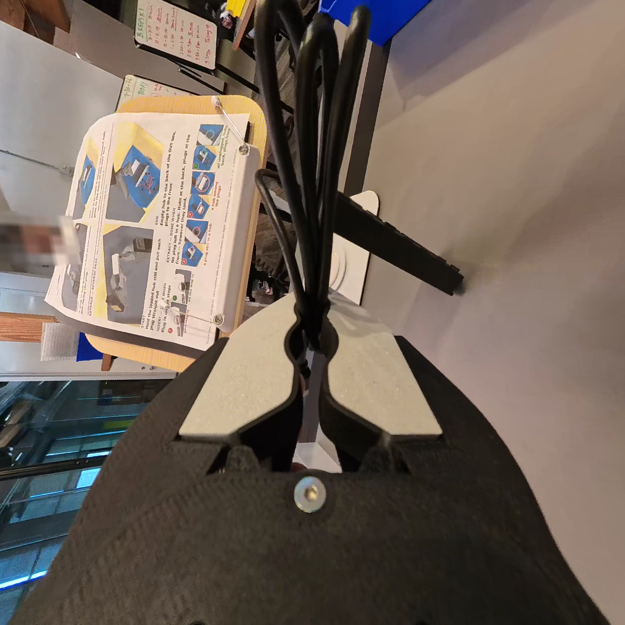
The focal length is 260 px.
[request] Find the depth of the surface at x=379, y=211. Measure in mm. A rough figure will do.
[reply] roughly 351 mm
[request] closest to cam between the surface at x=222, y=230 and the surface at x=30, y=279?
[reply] the surface at x=222, y=230
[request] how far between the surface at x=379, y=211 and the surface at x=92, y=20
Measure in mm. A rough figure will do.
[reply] roughly 8102 mm
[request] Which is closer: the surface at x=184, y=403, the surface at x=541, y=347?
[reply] the surface at x=184, y=403
